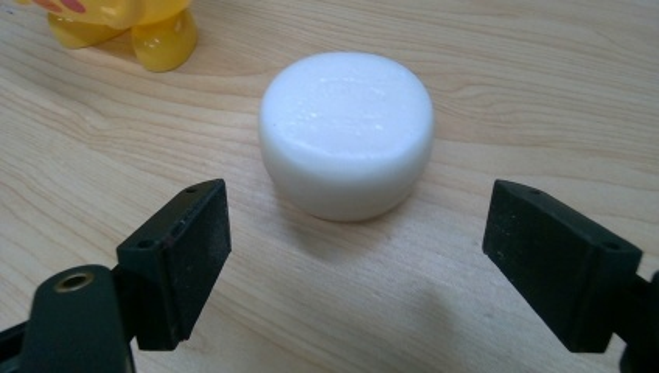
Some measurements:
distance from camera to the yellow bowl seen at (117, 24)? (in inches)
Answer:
Approx. 6.1in.
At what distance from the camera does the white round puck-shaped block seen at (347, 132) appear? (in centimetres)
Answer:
Approx. 11.3cm.
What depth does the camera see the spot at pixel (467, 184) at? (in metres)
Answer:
Approx. 0.144m.
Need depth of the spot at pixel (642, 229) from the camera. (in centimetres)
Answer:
Approx. 13.2cm.
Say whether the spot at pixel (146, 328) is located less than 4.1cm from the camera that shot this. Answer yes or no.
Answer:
No.
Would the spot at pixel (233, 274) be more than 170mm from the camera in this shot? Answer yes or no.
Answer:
No.
